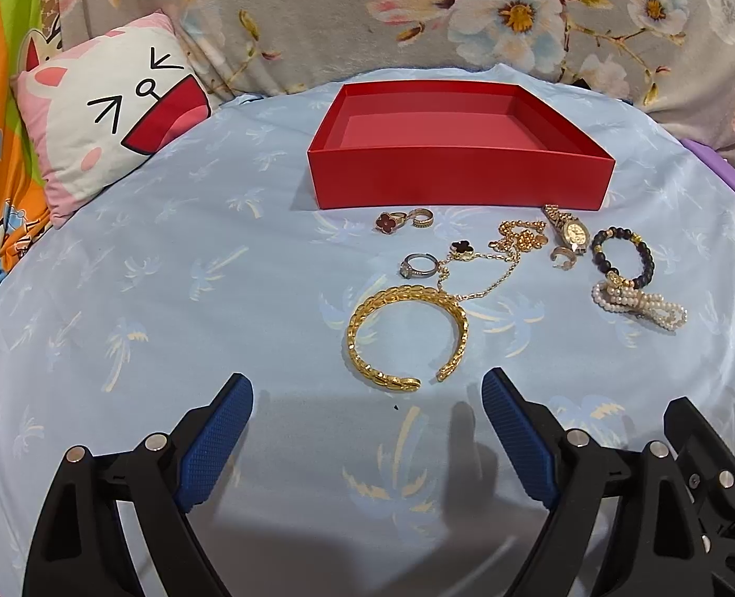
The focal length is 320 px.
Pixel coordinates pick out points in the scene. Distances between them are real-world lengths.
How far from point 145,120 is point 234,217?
34.6 centimetres

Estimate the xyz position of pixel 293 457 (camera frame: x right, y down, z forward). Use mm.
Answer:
(-31, 67, 122)

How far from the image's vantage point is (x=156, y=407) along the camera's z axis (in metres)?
0.137

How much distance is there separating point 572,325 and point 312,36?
595 mm

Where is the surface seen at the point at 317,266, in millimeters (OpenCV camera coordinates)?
(-31, -20, 197)

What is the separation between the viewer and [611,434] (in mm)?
106

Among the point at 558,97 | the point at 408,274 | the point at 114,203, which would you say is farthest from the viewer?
the point at 558,97

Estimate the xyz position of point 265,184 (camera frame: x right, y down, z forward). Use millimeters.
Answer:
(-97, -108, 283)

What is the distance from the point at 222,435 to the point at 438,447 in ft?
0.271

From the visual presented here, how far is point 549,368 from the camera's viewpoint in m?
0.136

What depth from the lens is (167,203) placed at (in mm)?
285

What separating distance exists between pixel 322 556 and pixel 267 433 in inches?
2.34

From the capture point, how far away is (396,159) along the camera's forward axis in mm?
205

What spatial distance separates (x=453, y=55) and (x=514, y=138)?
286mm

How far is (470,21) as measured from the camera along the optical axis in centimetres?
37.9

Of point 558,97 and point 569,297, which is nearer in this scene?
point 569,297

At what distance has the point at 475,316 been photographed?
0.162 meters

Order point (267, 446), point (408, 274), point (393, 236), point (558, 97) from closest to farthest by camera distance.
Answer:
point (267, 446), point (408, 274), point (393, 236), point (558, 97)

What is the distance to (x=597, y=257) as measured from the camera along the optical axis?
178 mm

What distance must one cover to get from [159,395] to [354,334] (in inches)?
4.44

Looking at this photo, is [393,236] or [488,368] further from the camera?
[393,236]

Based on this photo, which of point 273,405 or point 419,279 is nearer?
point 273,405

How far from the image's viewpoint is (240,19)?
38.5 cm
